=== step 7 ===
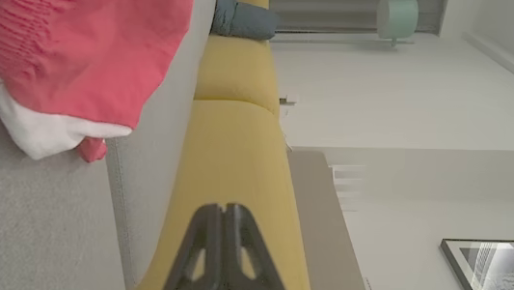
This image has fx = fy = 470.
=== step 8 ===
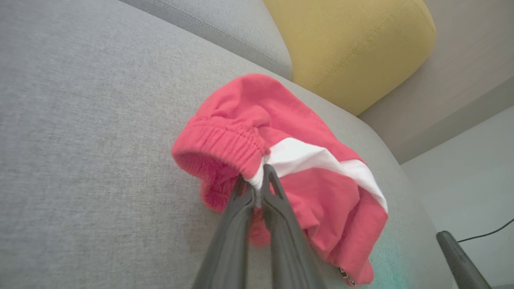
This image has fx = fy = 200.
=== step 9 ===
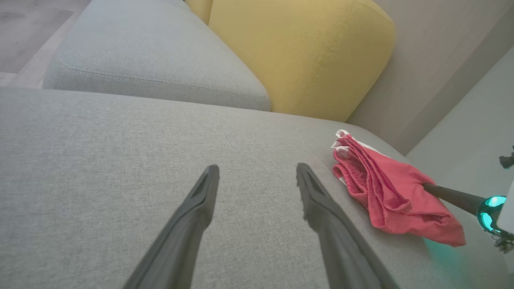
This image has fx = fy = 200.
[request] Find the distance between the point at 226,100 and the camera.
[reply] Approx. 1.8 feet
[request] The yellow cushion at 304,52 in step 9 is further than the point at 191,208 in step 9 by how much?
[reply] Approx. 1.6 feet
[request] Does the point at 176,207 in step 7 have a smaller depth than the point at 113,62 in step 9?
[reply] No
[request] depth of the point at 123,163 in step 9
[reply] Approx. 0.6 feet
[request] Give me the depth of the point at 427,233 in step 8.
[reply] Approx. 1.4 feet
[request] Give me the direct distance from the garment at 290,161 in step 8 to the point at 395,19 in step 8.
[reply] Approx. 2.0 feet
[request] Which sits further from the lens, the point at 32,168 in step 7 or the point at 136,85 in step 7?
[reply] The point at 136,85 in step 7
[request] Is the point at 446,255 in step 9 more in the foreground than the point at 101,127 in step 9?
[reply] No
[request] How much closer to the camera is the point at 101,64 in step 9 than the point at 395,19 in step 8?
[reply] 0.3 feet
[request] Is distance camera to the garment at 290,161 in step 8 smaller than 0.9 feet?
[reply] Yes
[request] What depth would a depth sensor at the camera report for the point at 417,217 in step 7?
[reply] Approx. 7.2 feet
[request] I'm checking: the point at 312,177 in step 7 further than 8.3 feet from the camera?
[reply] No
